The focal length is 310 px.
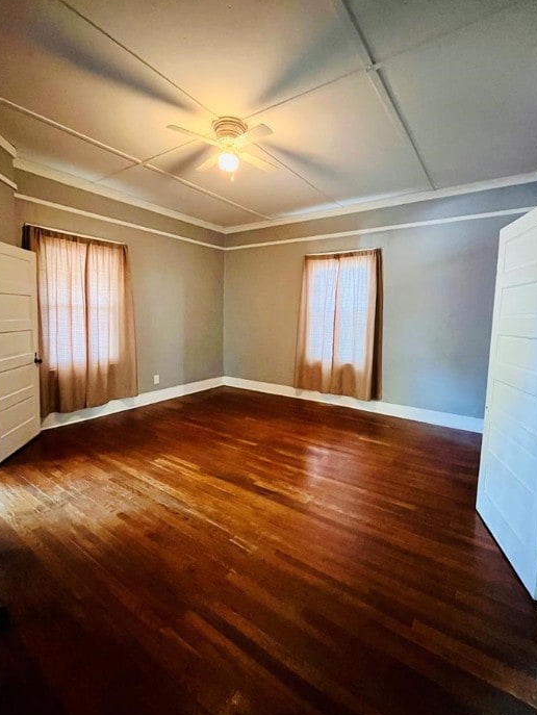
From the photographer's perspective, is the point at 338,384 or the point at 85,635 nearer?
the point at 85,635

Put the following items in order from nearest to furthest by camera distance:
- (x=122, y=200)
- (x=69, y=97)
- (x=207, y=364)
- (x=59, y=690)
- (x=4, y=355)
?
(x=59, y=690)
(x=69, y=97)
(x=4, y=355)
(x=122, y=200)
(x=207, y=364)

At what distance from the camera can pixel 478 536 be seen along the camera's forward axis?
79.1 inches

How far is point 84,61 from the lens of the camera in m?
1.87

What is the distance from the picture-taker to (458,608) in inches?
60.2

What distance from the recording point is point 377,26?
5.09ft

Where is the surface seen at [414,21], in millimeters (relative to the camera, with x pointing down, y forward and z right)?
(-1731, 1506, 752)

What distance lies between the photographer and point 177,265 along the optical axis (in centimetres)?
490

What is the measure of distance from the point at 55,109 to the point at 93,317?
2.17 meters

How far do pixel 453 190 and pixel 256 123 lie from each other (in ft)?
8.45

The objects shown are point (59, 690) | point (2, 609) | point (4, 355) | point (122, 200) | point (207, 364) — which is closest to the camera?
point (59, 690)

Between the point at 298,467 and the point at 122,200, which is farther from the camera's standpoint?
the point at 122,200

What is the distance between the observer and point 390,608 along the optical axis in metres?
1.53

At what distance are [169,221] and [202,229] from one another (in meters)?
0.66

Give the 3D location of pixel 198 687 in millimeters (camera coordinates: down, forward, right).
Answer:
(1222, 1217, -259)

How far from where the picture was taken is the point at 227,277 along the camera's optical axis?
5715mm

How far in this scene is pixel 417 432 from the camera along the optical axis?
12.2ft

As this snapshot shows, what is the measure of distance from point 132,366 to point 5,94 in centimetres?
294

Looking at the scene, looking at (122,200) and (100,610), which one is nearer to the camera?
(100,610)

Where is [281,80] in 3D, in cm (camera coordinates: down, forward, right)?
(-181, 194, 9)

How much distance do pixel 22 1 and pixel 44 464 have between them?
3145 mm

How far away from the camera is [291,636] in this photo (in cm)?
140

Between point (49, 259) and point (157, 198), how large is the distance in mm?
1586
